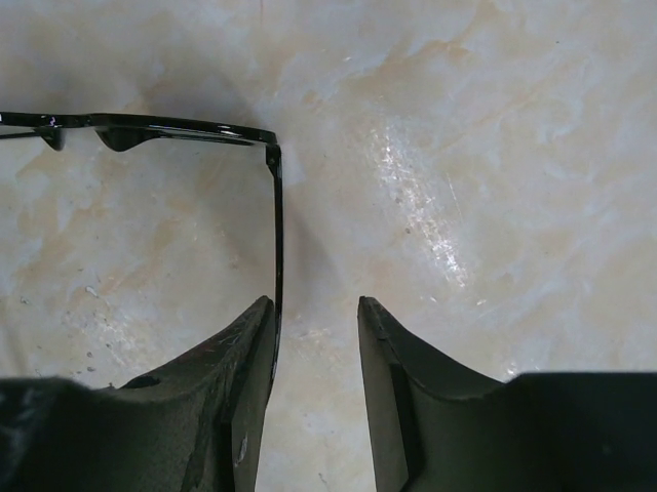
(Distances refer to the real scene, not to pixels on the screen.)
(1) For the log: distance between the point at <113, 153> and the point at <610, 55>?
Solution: around 21.7 cm
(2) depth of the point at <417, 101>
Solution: around 17.1 cm
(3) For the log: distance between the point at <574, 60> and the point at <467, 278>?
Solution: around 10.5 cm
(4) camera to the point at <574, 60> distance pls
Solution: around 17.2 cm
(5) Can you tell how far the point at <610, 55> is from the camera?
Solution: around 17.2 cm
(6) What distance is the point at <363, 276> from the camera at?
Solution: around 18.7 cm
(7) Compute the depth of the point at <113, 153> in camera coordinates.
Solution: around 16.8 cm
